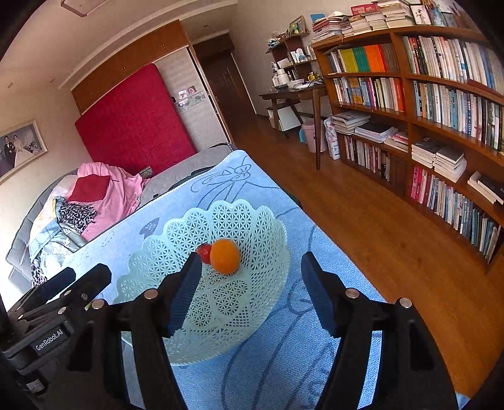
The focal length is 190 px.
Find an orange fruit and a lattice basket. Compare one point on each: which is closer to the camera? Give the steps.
Orange fruit: pixel (224, 254), depth ≈ 21.5 cm
Lattice basket: pixel (228, 308), depth ≈ 18.7 cm
Comparison: 18.7 < 21.5
Closer to the camera: lattice basket
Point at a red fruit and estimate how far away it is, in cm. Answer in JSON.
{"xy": [203, 249], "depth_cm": 24.2}
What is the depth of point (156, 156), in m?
2.742
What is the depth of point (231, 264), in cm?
21.1
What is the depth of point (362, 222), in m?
1.060
